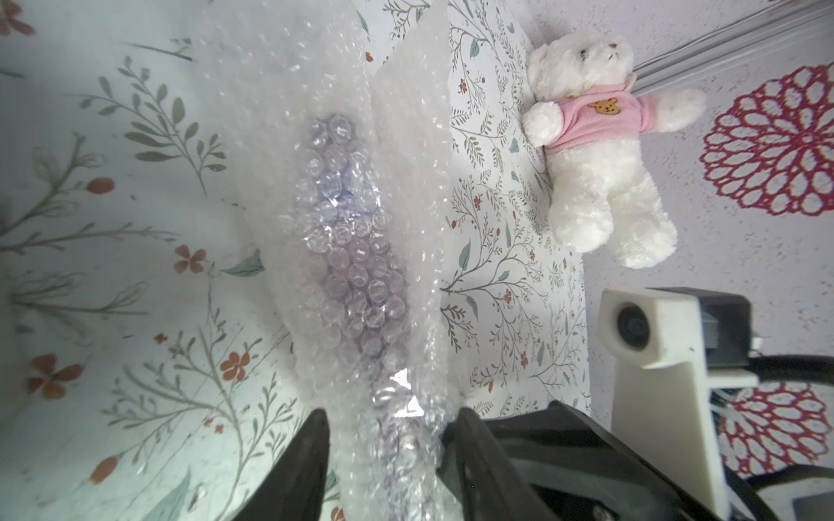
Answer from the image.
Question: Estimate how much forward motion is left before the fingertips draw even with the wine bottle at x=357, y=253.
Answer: Looking down the gripper's axis, the fingertips are behind the wine bottle at x=357, y=253 by 4.6 cm.

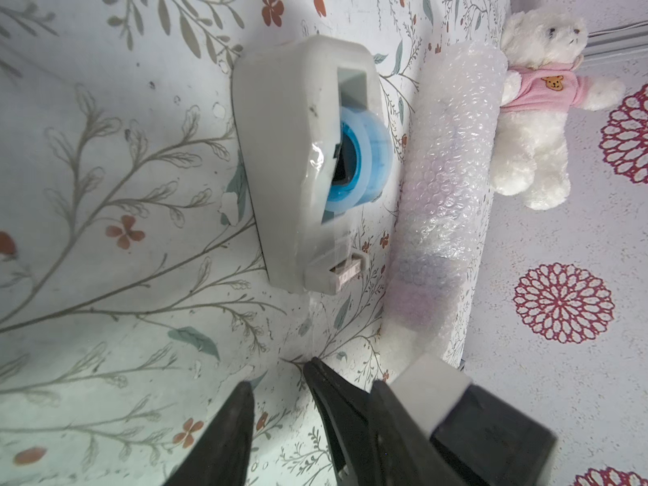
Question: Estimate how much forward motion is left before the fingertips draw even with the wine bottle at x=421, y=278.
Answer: Looking down the gripper's axis, the fingertips are behind the wine bottle at x=421, y=278 by 14.7 cm.

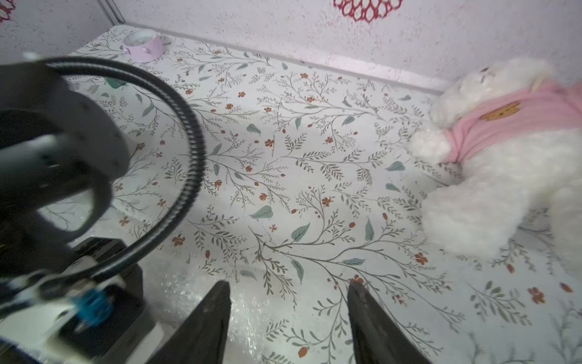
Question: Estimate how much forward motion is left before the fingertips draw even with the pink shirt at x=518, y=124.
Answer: Looking down the gripper's axis, the fingertips are behind the pink shirt at x=518, y=124 by 20.2 cm.

